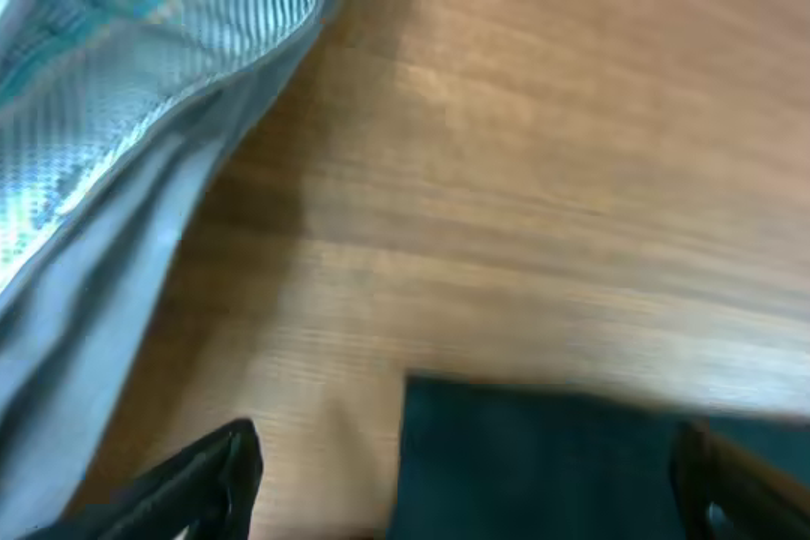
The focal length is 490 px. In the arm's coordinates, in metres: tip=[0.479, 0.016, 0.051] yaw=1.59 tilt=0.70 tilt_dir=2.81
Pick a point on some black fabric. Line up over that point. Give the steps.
Black fabric: at (531, 464)
Going straight down, the gripper lands at: (413, 413)
Gap right in the image: about 0.040 m
Gap up in the image: about -0.017 m
Image right, in the arm's axes = (cos(yaw), sin(yaw)) = (cos(1.59), sin(1.59)) = (-0.019, 1.000)
Image up, in the arm's axes = (-sin(yaw), cos(yaw)) = (-1.000, -0.019)
Move = gap right * image right + gap up * image up = 0.040 * (-0.019, 1.000) + (-0.017) * (-1.000, -0.019) = (0.016, 0.040) m
Target = tip + move = (0.479, 0.016) + (0.016, 0.040) = (0.495, 0.056) m
Length of the move = sqrt(0.016^2 + 0.040^2) = 0.043 m
Already lined up (within 0.02 m)? 0.043 >= 0.02, so no
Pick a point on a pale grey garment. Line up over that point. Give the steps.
Pale grey garment: at (68, 330)
Going straight down, the gripper lands at: (413, 413)
Gap right in the image: about -0.073 m
Gap up in the image: about 0.020 m
Image right, in the arm's axes = (cos(yaw), sin(yaw)) = (cos(1.59), sin(1.59)) = (-0.019, 1.000)
Image up, in the arm's axes = (-sin(yaw), cos(yaw)) = (-1.000, -0.019)
Move = gap right * image right + gap up * image up = -0.073 * (-0.019, 1.000) + 0.020 * (-1.000, -0.019) = (-0.019, -0.073) m
Target = tip + move = (0.479, 0.016) + (-0.019, -0.073) = (0.460, -0.057) m
Length of the move = sqrt((-0.019)^2 + (-0.073)^2) = 0.075 m
Already lined up (within 0.02 m)? 0.075 >= 0.02, so no
